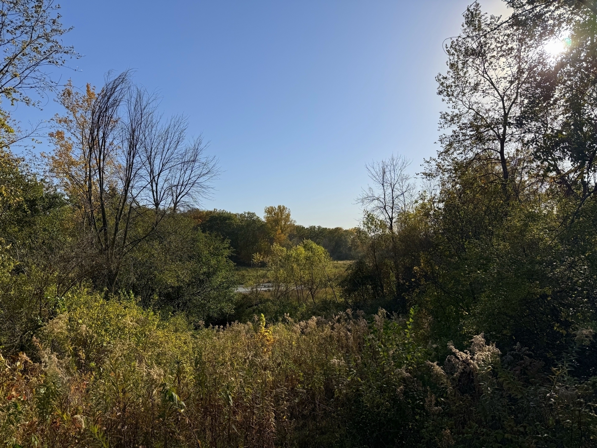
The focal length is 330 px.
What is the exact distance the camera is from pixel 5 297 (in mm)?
6156

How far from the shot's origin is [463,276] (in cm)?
736

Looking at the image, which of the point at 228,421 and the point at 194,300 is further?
the point at 194,300

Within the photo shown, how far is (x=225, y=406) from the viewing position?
9.77ft

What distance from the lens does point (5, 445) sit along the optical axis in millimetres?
2203

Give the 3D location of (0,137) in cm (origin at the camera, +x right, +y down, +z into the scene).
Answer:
(-650, -188, 711)

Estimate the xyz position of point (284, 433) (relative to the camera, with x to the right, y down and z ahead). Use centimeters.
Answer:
(-15, 219, 341)

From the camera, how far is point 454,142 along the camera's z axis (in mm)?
11641

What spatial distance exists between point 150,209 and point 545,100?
11.3 metres

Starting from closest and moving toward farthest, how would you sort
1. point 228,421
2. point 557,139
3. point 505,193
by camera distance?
1. point 228,421
2. point 557,139
3. point 505,193

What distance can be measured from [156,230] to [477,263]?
9.67 meters

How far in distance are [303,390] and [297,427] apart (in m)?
0.40

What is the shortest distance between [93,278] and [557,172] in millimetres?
11520

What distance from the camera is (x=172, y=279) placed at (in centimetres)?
1308

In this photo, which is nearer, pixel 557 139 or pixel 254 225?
pixel 557 139

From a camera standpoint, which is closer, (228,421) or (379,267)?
(228,421)

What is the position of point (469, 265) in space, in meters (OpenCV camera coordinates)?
(3.86, 0.93, 7.36)

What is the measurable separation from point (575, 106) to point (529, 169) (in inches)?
206

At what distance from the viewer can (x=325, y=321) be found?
7703 millimetres

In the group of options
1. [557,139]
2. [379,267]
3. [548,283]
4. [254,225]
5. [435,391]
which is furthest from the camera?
[254,225]

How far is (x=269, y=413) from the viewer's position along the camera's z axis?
2855 millimetres

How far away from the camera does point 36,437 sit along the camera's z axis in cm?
230

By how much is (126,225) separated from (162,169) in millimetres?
2125
